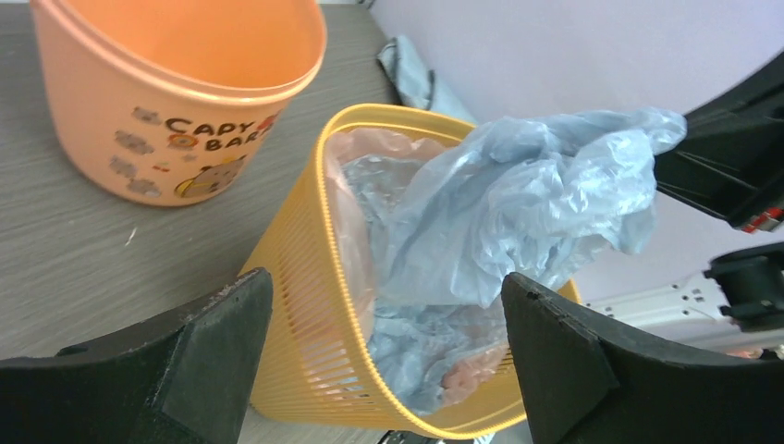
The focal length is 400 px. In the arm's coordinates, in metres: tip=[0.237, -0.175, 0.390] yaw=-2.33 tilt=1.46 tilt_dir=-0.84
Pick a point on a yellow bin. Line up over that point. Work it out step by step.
Yellow bin: at (319, 386)
Where the gripper would land: (194, 401)
Gap right in the picture ≈ 0.053 m
Gap up in the picture ≈ -0.009 m (as if seen from straight overhead; perspective puts the point's pixel above the landing spot)
Picture right, in the arm's axes = (cos(yaw), sin(yaw)) = (cos(-2.33), sin(-2.33)) = (-0.688, -0.725)
Picture up, in the arm's axes = (-sin(yaw), cos(yaw)) = (0.725, -0.688)
Move = gap right × picture right + gap up × picture up = 0.053 × (-0.688, -0.725) + (-0.009) × (0.725, -0.688) = (-0.043, -0.032) m
Goal = tip + move = (0.237, -0.175) + (-0.043, -0.032) = (0.194, -0.207) m
Distance to move = √((-0.043)² + (-0.032)²) = 0.054 m
Lined up already (within 0.02 m)? 0.054 ≥ 0.02, so no
